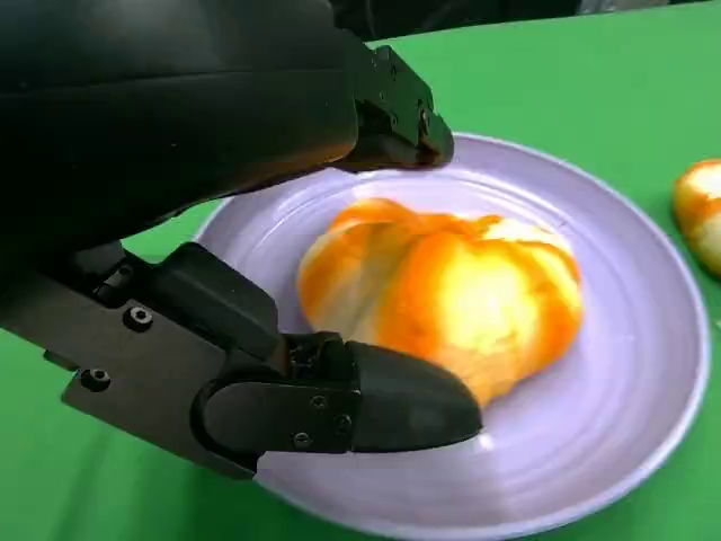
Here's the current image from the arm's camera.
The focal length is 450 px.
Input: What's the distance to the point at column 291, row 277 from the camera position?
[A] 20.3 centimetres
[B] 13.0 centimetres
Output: [A] 20.3 centimetres
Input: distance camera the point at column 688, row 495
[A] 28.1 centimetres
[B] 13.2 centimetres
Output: [B] 13.2 centimetres
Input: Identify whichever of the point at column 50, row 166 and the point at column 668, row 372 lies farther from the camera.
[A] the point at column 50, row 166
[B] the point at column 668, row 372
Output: [B] the point at column 668, row 372
